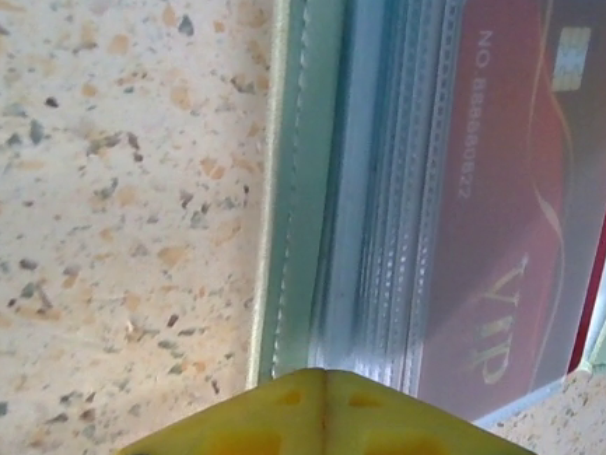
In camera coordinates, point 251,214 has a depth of 9 cm.
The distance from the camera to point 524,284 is 11 cm.
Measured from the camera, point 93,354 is 9 cm away.
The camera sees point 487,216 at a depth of 10 cm.
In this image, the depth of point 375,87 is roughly 8 cm.
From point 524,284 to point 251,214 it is 6 cm.
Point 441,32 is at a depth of 8 cm.
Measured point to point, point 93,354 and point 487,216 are 7 cm apart.
